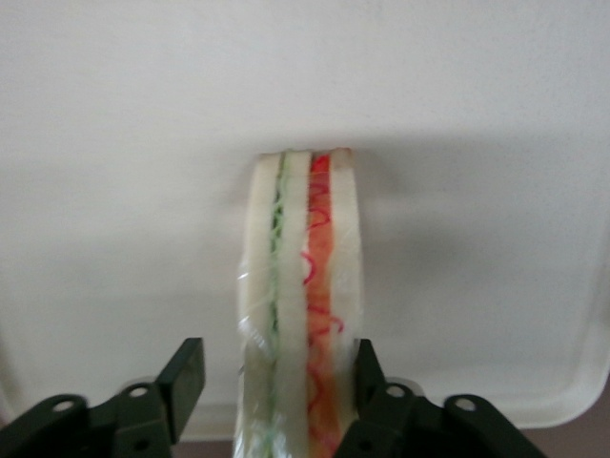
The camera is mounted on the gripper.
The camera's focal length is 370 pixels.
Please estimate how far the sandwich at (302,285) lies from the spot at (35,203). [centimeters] About 15.9cm
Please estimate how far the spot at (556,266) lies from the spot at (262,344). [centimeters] About 17.8cm
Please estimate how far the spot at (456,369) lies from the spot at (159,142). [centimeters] About 22.1cm
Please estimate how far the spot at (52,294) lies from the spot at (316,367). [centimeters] About 17.3cm
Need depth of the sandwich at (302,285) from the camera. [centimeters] About 13.4cm
